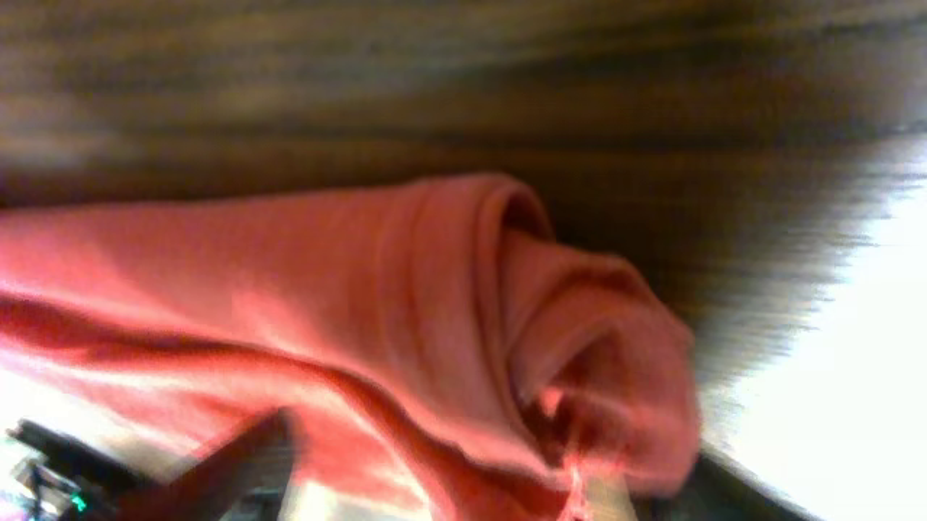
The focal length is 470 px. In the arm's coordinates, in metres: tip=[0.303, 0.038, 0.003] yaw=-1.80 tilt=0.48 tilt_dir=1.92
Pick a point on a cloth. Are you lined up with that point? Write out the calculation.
Cloth: pixel (468, 348)
Spot straight below the gripper: (458, 431)
Offset right in the picture ≈ 0.004 m
Offset up in the picture ≈ 0.034 m
Picture right, in the arm's axes = (cos(yaw), sin(yaw)) = (cos(-1.80), sin(-1.80)) = (-0.227, -0.974)
Picture up, in the arm's axes = (-sin(yaw), cos(yaw)) = (0.974, -0.227)
Move = offset right × picture right + offset up × picture up = 0.004 × (-0.227, -0.974) + 0.034 × (0.974, -0.227) = (0.032, -0.012) m
Goal = tip + move = (0.303, 0.038) + (0.032, -0.012) = (0.335, 0.026) m
Distance to move = √(0.032² + (-0.012)²) = 0.034 m
Lined up (within 0.02 m)? 0.034 ≥ 0.02, so no
